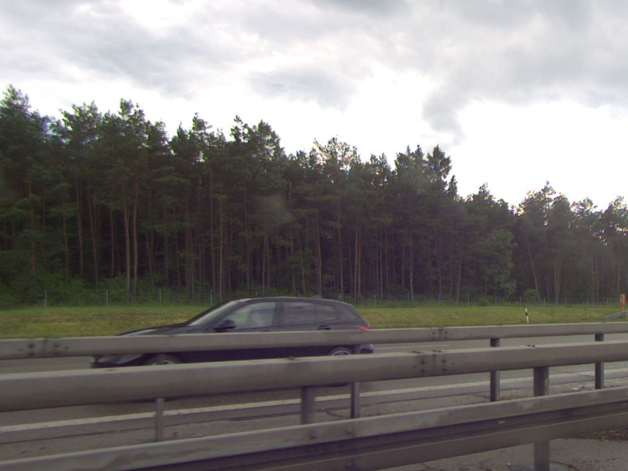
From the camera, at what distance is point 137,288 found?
44.1m

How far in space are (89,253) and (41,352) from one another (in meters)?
46.5

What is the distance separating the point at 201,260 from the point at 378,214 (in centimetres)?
1615

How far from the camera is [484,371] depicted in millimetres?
3784

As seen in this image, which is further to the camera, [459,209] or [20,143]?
[459,209]

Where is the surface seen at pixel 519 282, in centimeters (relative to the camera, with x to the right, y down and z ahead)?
(2590, 552, 6583)

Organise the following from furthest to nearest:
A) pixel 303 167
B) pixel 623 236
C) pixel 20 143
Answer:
pixel 623 236 → pixel 303 167 → pixel 20 143

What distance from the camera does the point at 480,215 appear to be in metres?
53.9

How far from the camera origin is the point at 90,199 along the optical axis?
155ft

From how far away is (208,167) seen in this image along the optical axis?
4457cm

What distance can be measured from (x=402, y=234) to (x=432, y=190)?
556cm

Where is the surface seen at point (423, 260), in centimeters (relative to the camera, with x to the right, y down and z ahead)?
(1110, 239, 5427)

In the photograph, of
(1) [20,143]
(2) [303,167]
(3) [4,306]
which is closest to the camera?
(3) [4,306]

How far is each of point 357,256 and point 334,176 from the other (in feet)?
24.8

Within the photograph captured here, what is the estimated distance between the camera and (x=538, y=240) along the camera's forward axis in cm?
6159

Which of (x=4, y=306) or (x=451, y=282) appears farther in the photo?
(x=451, y=282)

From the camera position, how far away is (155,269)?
45.9 m

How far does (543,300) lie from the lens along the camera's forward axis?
5595 cm

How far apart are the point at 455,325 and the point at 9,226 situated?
4765 centimetres

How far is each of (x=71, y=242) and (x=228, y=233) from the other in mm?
12360

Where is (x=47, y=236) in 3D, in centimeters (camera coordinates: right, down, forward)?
(-1756, 21, 4005)

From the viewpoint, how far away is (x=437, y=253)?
5706cm

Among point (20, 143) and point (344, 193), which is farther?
point (344, 193)
